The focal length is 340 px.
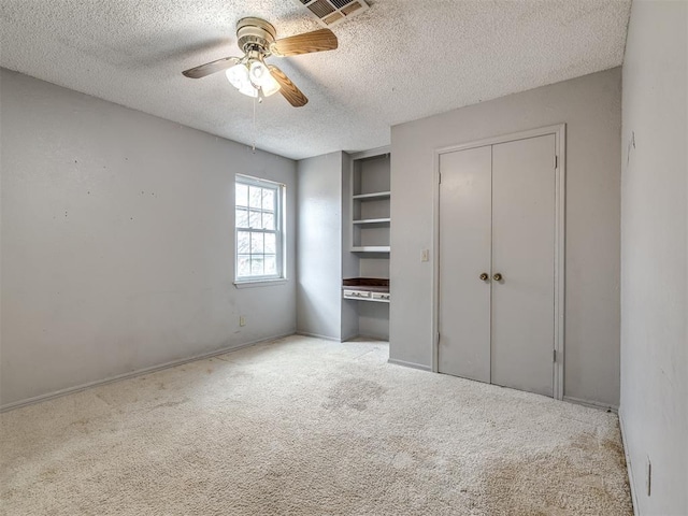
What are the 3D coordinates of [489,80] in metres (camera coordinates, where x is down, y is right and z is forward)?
(-1.35, 1.11, 2.56)

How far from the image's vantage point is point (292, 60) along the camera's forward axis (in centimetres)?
233

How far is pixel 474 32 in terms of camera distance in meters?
2.02

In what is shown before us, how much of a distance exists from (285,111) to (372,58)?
1.14 meters

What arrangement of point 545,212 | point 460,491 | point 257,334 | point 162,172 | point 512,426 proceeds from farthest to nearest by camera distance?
point 257,334, point 162,172, point 545,212, point 512,426, point 460,491

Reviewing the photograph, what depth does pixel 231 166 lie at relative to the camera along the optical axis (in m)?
3.95

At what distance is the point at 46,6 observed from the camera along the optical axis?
1.81 m

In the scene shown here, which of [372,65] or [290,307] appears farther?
[290,307]

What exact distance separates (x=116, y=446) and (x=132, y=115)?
8.90ft

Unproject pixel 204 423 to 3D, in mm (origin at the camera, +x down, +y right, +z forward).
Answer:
(1099, -927, 2240)

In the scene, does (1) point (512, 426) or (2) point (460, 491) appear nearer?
(2) point (460, 491)

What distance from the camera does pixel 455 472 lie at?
174 cm

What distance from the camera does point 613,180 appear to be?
2.38 meters

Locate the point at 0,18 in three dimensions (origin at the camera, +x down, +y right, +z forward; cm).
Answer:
(-135, -194, 190)

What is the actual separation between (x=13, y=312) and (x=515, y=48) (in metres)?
3.93

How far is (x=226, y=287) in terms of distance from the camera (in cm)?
390

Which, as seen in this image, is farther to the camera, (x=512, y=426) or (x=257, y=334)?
(x=257, y=334)

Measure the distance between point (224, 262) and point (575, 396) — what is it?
139 inches

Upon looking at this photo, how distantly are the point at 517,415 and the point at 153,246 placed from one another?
3.40 metres

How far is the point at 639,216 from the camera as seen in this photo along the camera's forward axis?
5.09 feet

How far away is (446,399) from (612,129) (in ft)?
7.58

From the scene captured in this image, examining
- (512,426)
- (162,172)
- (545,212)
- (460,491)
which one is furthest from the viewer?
(162,172)

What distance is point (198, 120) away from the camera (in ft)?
11.0
